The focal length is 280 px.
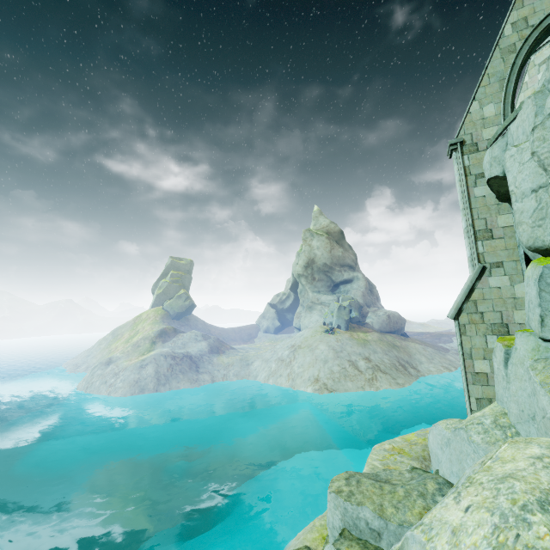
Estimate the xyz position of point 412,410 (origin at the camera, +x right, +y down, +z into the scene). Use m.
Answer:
(15.24, 14.96, 30.39)

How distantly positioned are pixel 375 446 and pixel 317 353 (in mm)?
19168

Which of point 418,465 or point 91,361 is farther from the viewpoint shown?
point 91,361

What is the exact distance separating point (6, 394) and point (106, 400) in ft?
117

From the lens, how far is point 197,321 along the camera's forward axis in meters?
68.4

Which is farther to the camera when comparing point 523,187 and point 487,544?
point 523,187

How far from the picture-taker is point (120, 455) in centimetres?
2844

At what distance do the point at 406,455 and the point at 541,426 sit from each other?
48.2 feet

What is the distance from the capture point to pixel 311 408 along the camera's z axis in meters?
30.6

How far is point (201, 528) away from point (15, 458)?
85.7 feet

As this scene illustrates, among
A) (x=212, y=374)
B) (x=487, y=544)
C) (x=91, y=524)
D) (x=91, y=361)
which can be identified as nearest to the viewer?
(x=487, y=544)

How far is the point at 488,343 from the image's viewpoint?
30.8 ft

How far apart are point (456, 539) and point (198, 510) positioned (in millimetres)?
25239

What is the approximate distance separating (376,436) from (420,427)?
215 inches

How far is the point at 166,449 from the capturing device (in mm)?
28516

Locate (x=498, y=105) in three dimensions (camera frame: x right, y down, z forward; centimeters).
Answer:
(806, -611, 991)

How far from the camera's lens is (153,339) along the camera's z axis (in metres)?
46.8

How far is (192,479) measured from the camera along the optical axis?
2427 cm

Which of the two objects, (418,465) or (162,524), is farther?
(162,524)

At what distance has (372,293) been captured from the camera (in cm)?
5416

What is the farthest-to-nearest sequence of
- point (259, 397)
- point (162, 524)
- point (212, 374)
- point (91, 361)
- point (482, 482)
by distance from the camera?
point (91, 361), point (212, 374), point (259, 397), point (162, 524), point (482, 482)

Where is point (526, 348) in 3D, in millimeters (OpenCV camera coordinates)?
(6259, 1830, 6848)

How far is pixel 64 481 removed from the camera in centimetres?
2503
